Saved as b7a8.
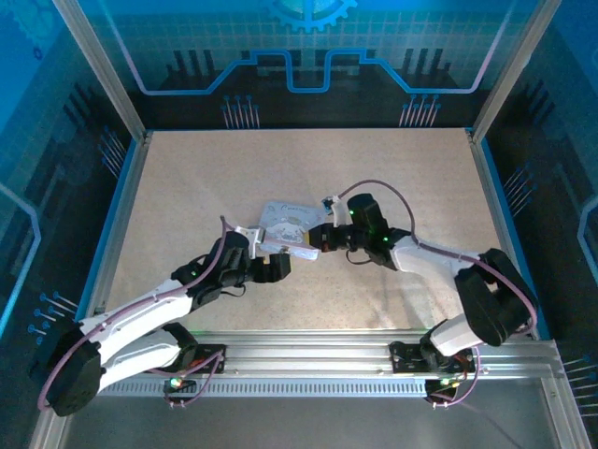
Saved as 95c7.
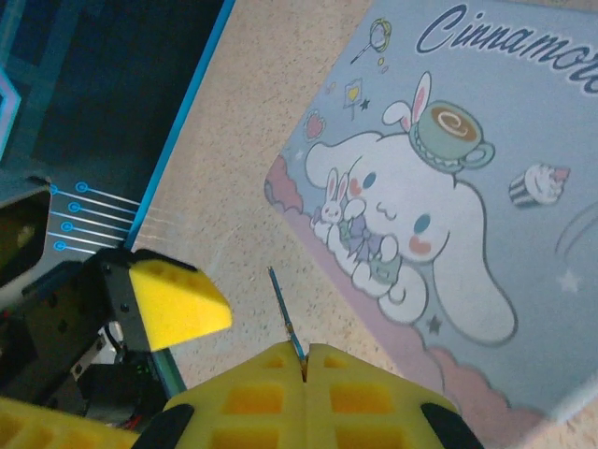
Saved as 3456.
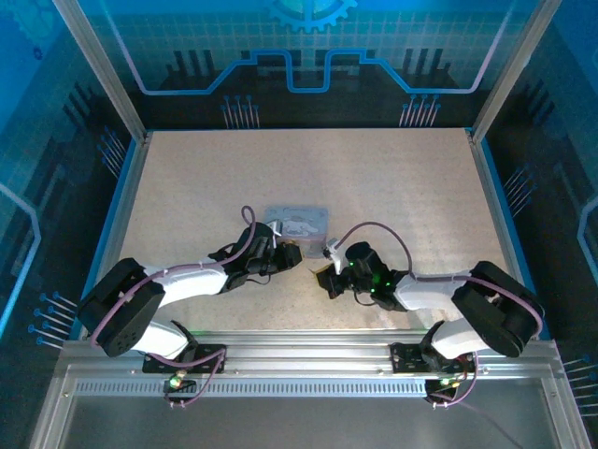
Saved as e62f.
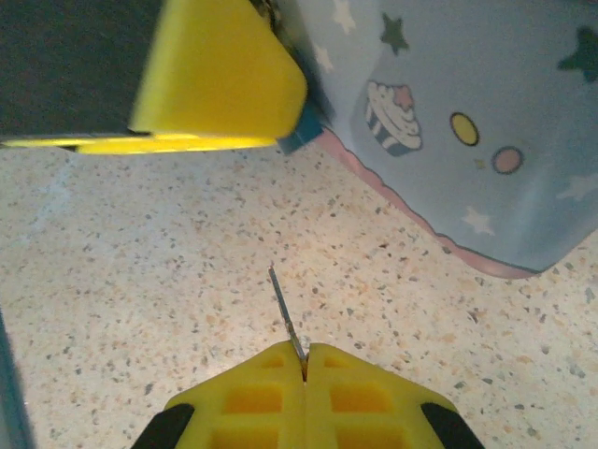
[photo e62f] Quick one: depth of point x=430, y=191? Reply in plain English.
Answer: Roughly 3.0in.
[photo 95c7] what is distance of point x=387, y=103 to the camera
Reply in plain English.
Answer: It's roughly 6.5in from the lens.
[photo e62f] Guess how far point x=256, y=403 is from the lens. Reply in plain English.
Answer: Maybe 2.9in.
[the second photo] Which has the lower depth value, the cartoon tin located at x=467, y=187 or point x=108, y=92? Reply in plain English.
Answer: The nearer one is the cartoon tin located at x=467, y=187.
